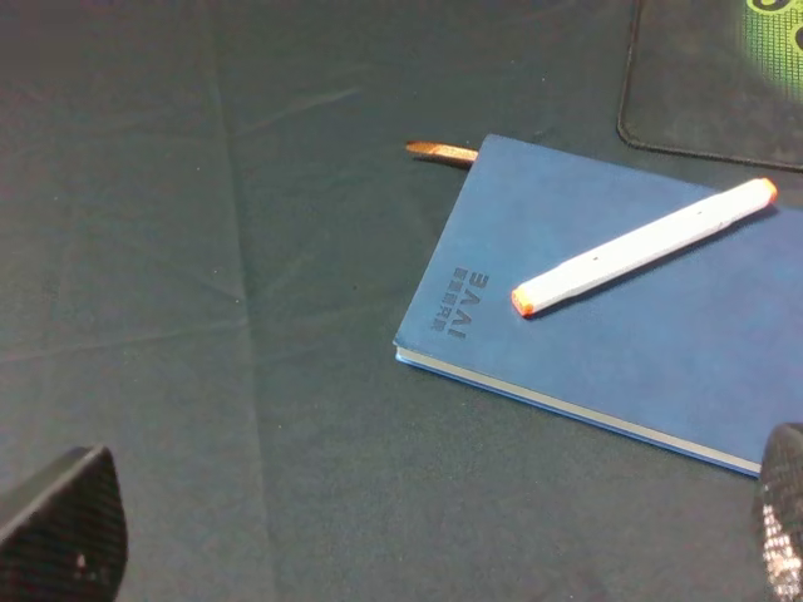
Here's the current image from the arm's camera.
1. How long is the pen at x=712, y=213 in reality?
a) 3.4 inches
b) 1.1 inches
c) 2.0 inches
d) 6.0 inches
d
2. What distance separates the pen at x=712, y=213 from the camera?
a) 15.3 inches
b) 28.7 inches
a
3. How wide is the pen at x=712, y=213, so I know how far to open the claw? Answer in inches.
0.7 inches
